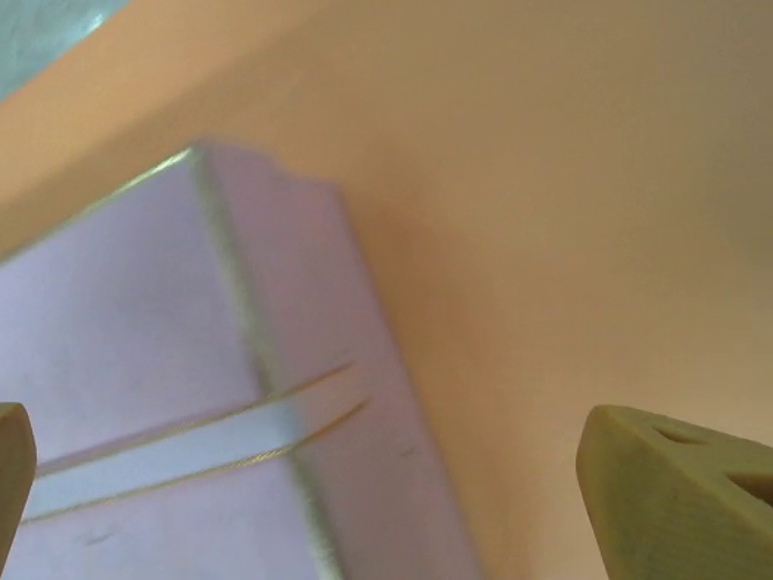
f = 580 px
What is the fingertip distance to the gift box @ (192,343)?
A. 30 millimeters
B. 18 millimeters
A.
